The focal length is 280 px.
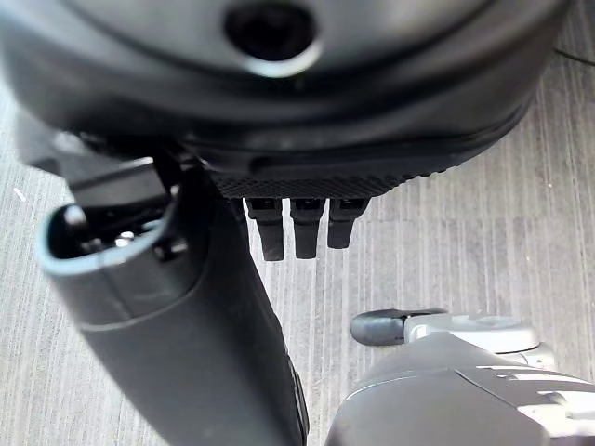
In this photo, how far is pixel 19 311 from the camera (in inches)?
25.67

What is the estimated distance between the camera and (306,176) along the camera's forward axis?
0.251 ft

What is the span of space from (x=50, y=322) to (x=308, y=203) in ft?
2.536

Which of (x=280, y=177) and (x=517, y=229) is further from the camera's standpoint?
(x=517, y=229)

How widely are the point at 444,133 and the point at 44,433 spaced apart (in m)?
0.907

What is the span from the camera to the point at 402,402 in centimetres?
17.4

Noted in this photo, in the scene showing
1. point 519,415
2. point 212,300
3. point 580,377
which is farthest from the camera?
point 580,377

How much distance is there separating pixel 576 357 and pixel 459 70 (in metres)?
0.737

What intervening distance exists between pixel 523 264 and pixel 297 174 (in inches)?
26.61

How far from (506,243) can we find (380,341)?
1.079 feet

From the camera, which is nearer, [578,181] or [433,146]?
[433,146]

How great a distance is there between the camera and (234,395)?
6.9cm

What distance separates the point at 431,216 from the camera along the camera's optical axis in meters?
0.616

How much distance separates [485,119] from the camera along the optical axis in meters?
0.062

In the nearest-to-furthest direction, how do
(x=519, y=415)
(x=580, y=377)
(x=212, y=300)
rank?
(x=212, y=300)
(x=519, y=415)
(x=580, y=377)

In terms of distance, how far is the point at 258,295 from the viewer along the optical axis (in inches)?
2.94

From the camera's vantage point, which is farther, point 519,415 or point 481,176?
point 481,176

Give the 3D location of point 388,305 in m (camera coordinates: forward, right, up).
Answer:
(0.605, 0.197, -0.153)

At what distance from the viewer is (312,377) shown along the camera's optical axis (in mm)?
617

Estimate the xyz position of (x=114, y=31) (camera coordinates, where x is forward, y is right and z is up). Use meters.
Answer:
(0.040, -0.026, 0.029)

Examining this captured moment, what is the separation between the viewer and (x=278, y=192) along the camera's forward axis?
89 mm

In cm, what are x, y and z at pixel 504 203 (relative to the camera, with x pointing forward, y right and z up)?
(58.9, 43.6, 6.4)

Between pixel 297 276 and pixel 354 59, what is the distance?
63.1cm
